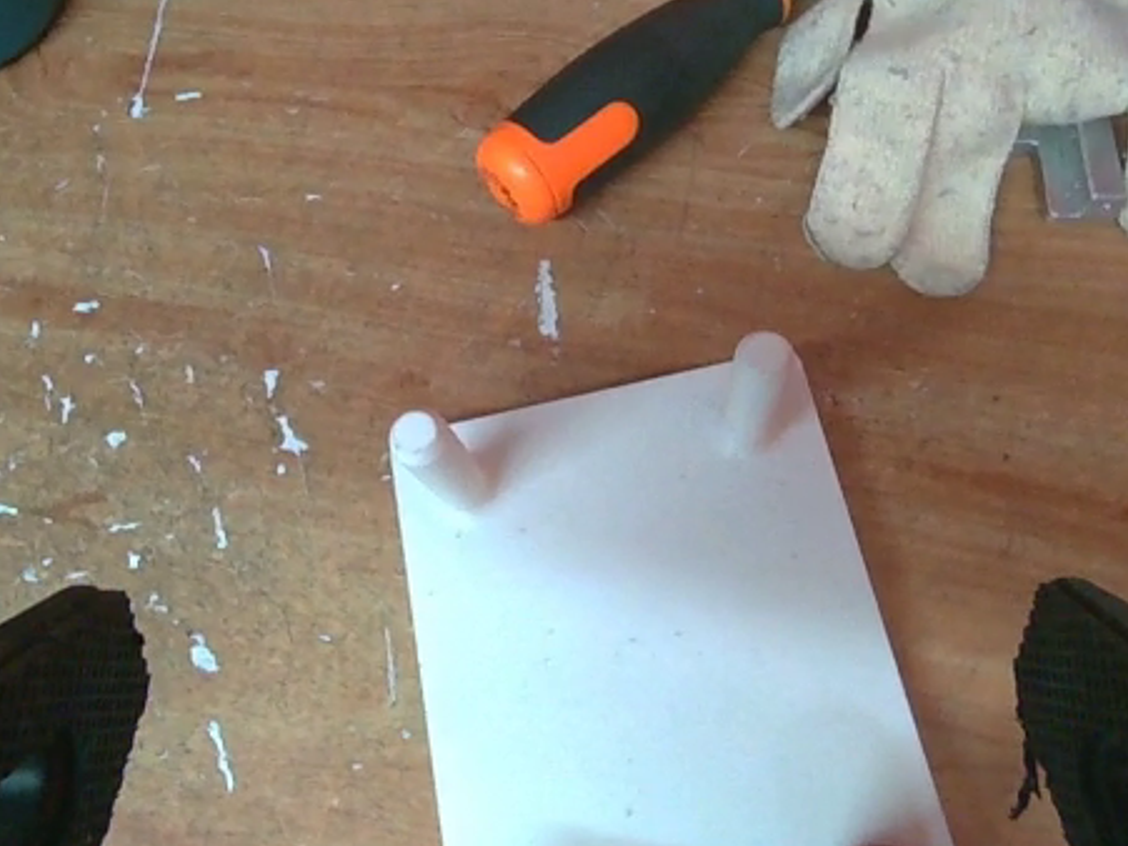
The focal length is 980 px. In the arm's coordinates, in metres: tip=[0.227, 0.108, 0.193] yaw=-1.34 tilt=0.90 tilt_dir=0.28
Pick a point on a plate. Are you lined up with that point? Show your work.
Plate: pixel (654, 649)
Spot straight below the gripper: (633, 695)
Error right in the image: about 0.006 m
Error up in the image: about 0.011 m
Image right, in the arm's axes = (cos(yaw), sin(yaw)) = (cos(-1.34), sin(-1.34)) = (0.229, -0.973)
Image up, in the arm's axes = (-sin(yaw), cos(yaw)) = (0.973, 0.229)
Move = error right * image right + error up * image up = 0.006 * (0.229, -0.973) + 0.011 * (0.973, 0.229) = (0.012, -0.003) m
Target = tip + move = (0.227, 0.108) + (0.012, -0.003) = (0.239, 0.105) m
Length of the move = sqrt(0.012^2 + (-0.003)^2) = 0.012 m
Lined up (within 0.02 m)? 0.012 < 0.02, so yes
